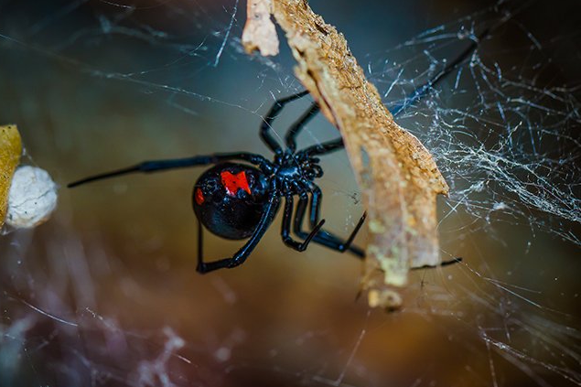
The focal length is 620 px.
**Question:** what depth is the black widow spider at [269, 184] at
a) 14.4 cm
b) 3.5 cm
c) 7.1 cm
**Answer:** c

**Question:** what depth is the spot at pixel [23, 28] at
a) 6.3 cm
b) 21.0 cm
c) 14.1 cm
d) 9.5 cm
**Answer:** d

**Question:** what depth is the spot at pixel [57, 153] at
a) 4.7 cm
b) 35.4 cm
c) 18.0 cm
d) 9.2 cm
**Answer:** d

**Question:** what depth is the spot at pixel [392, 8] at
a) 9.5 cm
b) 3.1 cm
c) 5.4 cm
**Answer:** a

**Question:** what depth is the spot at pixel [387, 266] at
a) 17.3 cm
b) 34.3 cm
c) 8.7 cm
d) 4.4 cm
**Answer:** d

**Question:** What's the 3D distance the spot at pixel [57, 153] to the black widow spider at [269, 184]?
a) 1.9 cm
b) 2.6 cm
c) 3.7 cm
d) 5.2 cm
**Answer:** c

